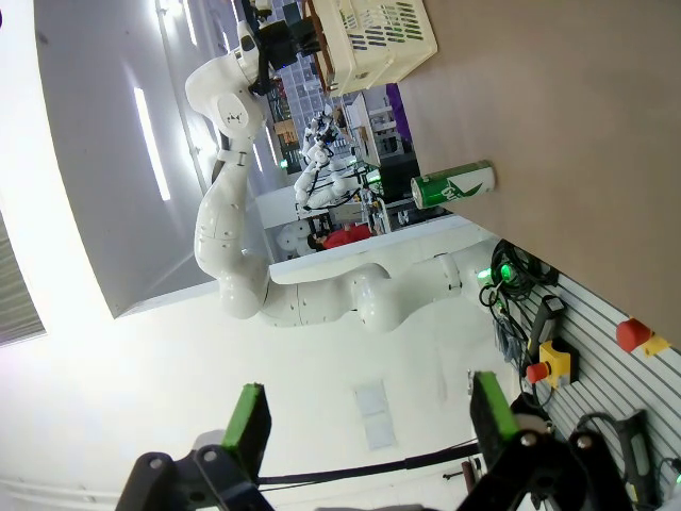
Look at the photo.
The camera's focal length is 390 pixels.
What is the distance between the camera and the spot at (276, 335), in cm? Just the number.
191.4
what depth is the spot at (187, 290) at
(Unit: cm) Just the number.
205.8
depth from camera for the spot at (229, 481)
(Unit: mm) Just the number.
116
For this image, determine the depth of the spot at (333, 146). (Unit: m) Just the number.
3.616
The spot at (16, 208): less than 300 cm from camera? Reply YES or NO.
YES.
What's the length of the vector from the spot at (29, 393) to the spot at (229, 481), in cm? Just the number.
321.2
